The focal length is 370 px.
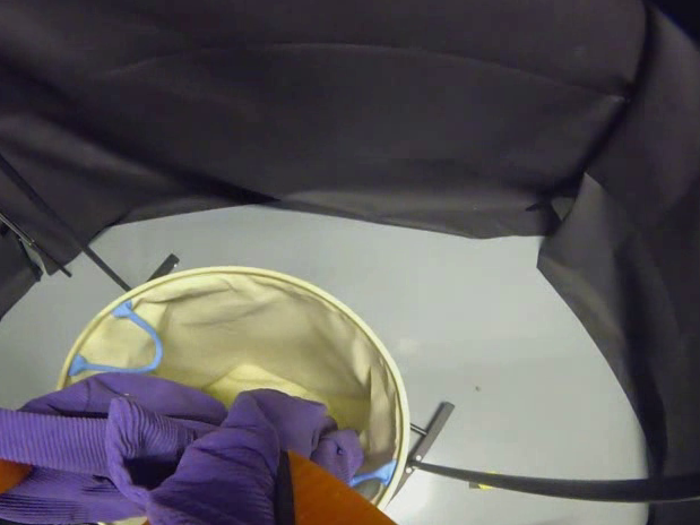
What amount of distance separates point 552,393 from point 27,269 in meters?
1.703

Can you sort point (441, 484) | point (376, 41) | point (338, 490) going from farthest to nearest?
point (441, 484), point (376, 41), point (338, 490)

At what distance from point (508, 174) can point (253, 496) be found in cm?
102.4

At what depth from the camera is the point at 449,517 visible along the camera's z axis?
25.49 inches

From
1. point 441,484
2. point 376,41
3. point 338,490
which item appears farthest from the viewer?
point 441,484

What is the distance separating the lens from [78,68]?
476mm

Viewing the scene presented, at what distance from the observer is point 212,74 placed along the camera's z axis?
58.0cm

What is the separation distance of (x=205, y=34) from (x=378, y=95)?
35.7 cm

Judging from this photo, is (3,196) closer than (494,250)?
Yes

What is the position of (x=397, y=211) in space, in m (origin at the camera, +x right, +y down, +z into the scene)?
(0.138, -0.165, 1.020)

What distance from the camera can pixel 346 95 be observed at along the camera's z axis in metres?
0.673

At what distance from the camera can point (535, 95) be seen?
2.140 ft

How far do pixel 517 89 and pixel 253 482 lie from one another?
85.0cm

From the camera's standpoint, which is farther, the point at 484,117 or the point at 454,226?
the point at 454,226

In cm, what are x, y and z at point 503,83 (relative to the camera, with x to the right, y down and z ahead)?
(34.4, -42.5, 62.9)

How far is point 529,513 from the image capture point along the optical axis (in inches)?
25.67

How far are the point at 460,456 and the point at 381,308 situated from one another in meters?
0.491

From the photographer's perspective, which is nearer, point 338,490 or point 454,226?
point 338,490

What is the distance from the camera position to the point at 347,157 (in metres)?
0.847

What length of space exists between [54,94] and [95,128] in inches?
5.84

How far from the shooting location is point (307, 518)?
86 millimetres

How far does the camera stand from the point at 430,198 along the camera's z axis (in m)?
1.001

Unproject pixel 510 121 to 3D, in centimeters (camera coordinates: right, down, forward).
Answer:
(39.1, -37.4, 73.7)
